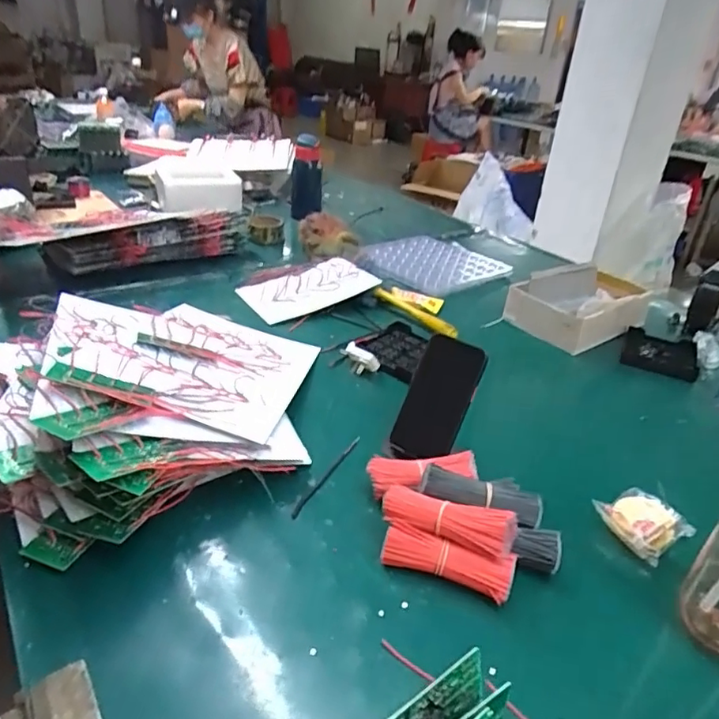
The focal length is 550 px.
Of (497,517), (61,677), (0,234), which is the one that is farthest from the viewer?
(0,234)

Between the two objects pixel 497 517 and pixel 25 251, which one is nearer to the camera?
pixel 497 517

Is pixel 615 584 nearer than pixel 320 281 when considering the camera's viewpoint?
Yes

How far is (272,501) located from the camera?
586 millimetres

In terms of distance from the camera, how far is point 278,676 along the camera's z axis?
0.434 metres

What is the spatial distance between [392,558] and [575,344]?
55.1 cm

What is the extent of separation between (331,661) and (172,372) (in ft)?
1.171

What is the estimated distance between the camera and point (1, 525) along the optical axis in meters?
0.516

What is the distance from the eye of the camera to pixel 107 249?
39.70 inches

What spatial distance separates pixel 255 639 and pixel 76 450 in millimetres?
228

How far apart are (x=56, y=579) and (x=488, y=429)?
0.731 meters

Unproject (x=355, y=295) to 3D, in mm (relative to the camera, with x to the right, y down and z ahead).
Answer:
(-8, -114, 987)

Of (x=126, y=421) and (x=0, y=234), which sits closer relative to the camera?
(x=126, y=421)

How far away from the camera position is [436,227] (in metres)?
1.448

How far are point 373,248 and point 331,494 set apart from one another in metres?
0.726

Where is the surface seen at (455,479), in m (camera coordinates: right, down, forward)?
(0.097, 0.122, 0.557)

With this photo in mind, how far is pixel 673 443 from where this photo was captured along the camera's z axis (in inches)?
33.94

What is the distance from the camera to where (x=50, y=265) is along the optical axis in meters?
1.075

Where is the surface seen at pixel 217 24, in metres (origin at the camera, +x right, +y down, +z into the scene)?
(-0.627, -1.482, 2.435)

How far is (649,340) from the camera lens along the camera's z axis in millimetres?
950

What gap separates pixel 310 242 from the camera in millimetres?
1216

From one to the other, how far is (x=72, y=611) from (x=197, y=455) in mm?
163

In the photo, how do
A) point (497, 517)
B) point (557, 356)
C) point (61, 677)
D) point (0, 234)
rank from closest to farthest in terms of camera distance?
point (61, 677)
point (497, 517)
point (557, 356)
point (0, 234)
